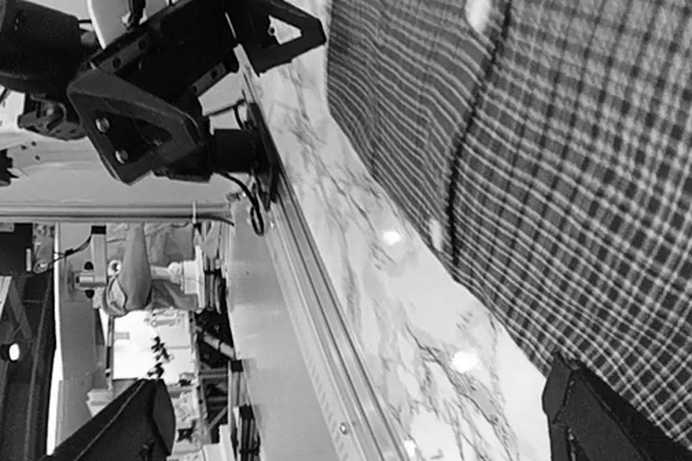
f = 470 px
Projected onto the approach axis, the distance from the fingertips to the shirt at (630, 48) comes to 3 cm.
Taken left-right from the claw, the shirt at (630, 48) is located 7 cm to the right.
